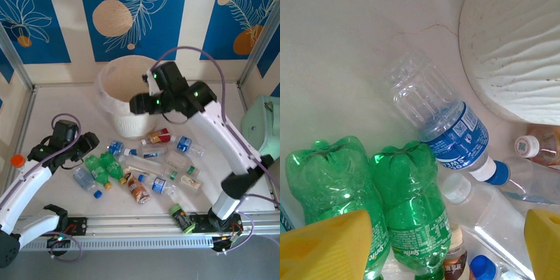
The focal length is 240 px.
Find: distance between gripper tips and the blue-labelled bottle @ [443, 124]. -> 142 mm
